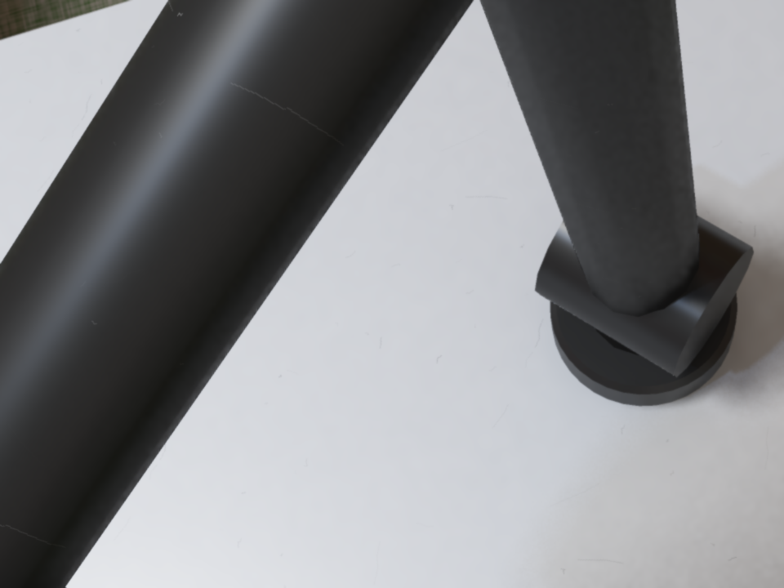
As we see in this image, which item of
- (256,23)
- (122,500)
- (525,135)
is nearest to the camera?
(256,23)

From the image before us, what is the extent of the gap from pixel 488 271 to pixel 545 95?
501 mm

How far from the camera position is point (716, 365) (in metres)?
1.076

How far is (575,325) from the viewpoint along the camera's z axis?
1.081m

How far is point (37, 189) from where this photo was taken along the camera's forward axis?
1.195 metres

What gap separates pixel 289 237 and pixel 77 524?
0.104 meters

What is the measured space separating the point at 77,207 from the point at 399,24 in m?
0.098

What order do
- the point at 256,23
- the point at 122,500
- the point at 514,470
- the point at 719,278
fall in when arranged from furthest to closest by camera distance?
the point at 514,470
the point at 719,278
the point at 122,500
the point at 256,23

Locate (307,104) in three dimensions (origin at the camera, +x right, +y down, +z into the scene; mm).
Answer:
(-21, -48, 447)

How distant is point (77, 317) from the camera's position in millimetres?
466

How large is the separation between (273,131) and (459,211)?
70.8 centimetres

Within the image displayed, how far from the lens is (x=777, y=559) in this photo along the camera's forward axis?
3.461 feet

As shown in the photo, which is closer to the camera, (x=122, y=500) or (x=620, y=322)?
(x=122, y=500)

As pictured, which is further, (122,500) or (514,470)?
(514,470)

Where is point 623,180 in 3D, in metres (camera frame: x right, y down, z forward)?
(0.096, -0.047, 0.734)

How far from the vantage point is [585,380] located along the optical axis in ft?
3.564

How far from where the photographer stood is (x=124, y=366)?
47.1 cm

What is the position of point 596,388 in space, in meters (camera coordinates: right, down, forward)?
(0.126, 0.058, 1.085)

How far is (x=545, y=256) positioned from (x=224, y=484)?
26.3 cm

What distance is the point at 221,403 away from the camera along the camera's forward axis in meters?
1.130

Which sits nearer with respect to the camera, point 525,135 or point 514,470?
point 514,470

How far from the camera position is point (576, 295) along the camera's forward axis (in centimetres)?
100.4

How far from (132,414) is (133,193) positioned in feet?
0.207
